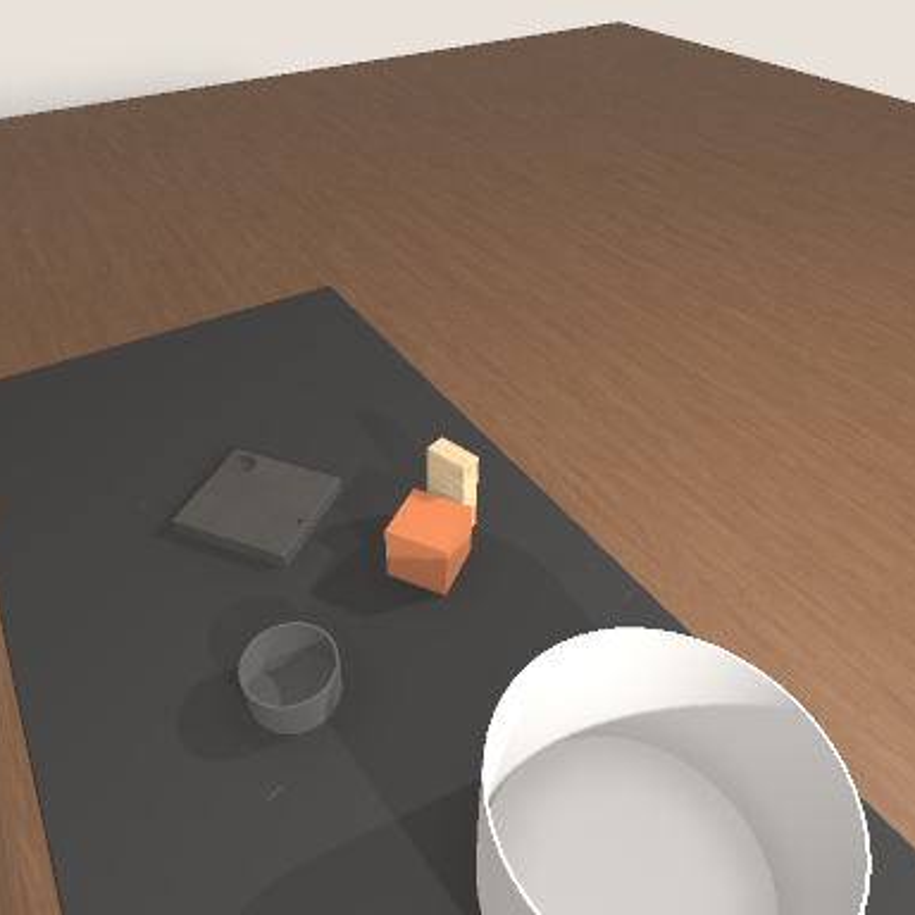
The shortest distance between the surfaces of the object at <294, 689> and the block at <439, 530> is 10.0 cm.
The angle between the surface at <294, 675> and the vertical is 90°.
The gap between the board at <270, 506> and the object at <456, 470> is 9.8 cm.
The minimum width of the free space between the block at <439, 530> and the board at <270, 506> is 9.2 cm.
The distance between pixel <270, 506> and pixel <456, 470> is 19.5 cm.
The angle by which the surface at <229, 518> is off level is 0°.
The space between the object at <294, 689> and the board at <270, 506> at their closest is 9.3 cm.
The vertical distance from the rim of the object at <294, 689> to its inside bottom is 3.7 cm.
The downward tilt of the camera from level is 42°.
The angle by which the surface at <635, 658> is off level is 90°.
